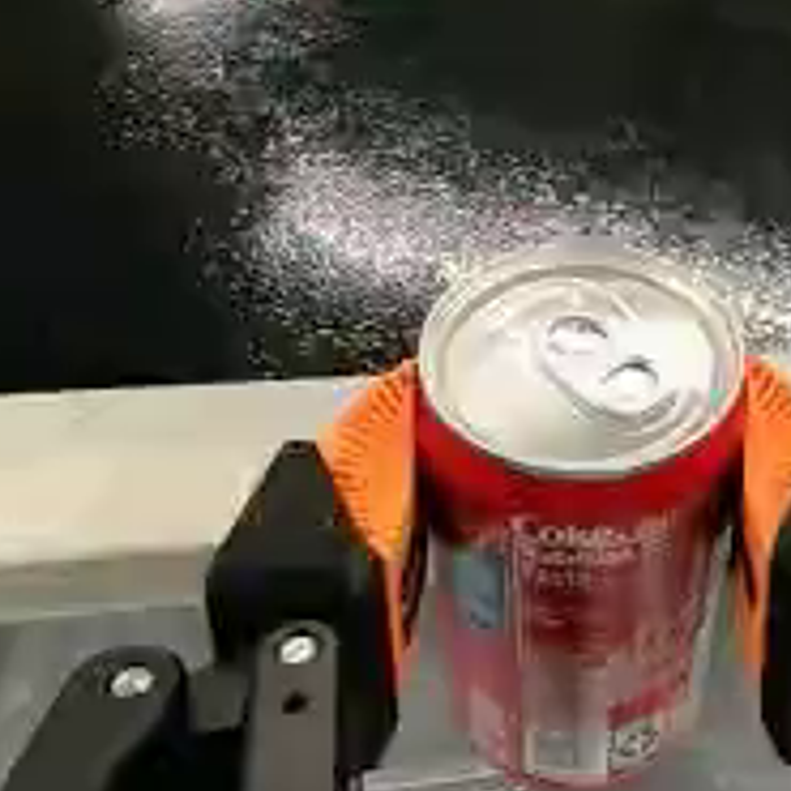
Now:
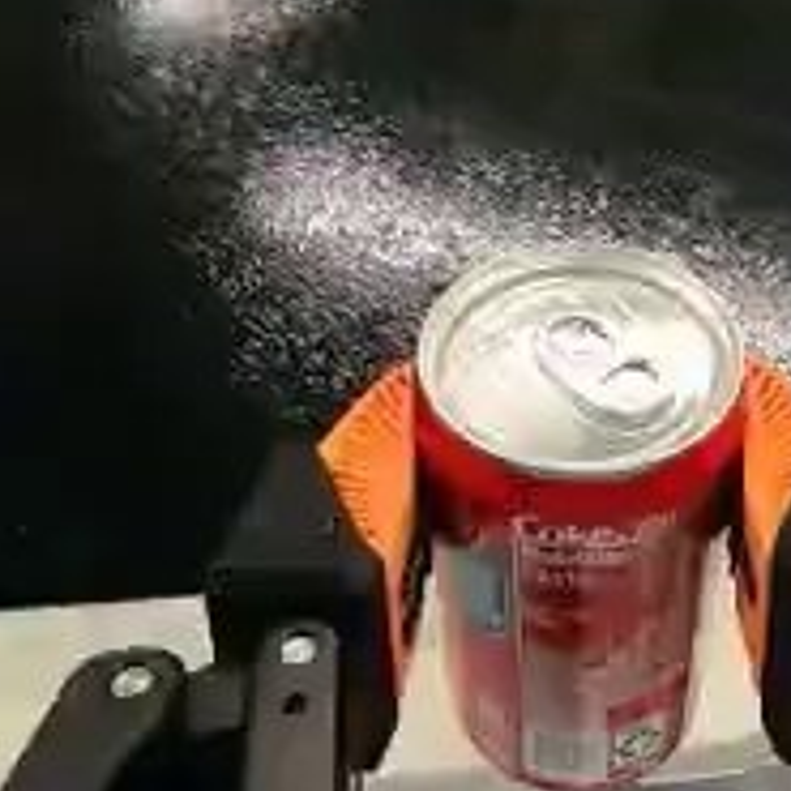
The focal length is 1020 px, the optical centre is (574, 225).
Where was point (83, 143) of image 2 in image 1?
[101, 25]
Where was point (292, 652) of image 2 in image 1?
on the gripper
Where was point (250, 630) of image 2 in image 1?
on the gripper
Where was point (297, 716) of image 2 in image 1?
on the gripper
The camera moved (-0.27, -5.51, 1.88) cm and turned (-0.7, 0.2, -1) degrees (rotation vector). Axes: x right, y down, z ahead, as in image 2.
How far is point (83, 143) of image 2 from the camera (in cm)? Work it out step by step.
Match in image 1: (101, 25)
Lens distortion: small
With the camera's turn undone = (101, 25) rotated by (0.7, -0.2, 1) degrees = (99, 3)
Shift in y = 3 - 143 = -140 px
Pixels from centre = 3 - 225 = -222 px
Depth = (focal length * move down - pixels from centre * move ahead) / shift = (1020 * (-5.51) - (-222) * 1.88) / (-140) = (-5620.2 - (-417.36)) / (-140) = -5202.84 / (-140) = 37.2 cm
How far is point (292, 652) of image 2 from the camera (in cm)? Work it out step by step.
Match in image 1: it moves with the camera, so can't triangulate
Depth ≈ 12.2 cm
